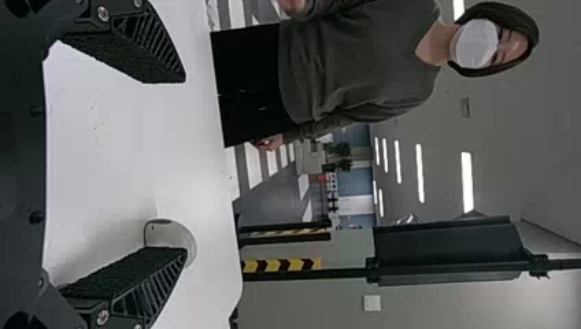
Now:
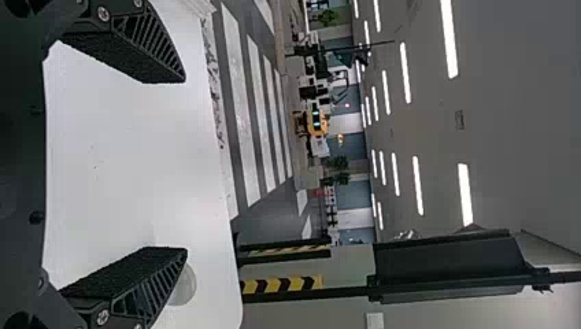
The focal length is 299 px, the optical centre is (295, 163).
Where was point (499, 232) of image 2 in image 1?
[499, 218]
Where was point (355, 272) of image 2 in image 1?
[354, 254]
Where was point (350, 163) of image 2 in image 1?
[352, 150]
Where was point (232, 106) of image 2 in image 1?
hidden
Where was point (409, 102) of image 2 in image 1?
hidden
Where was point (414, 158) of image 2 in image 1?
[417, 146]
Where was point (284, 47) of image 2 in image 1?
hidden
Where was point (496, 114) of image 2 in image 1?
[503, 102]
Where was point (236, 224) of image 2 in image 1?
[237, 205]
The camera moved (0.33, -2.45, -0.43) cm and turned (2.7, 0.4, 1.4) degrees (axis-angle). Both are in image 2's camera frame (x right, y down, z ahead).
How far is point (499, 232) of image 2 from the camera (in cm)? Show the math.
Match in image 1: (499, 218)
Lens distortion: small
Without the rotation = (499, 218) rotated by (-2.7, -0.4, -1.4) degrees = (499, 227)
Shift in y = 227 - 232 = -5 px, too small to triangulate
Estimated depth ≈ 154.7 cm
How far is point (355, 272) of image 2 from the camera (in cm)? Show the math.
Match in image 1: (354, 254)
Lens distortion: small
Without the rotation = (354, 254) rotated by (-2.7, -0.4, -1.4) degrees = (355, 268)
Shift in y = 268 - 272 = -4 px, too small to triangulate
Estimated depth ≈ 247.0 cm
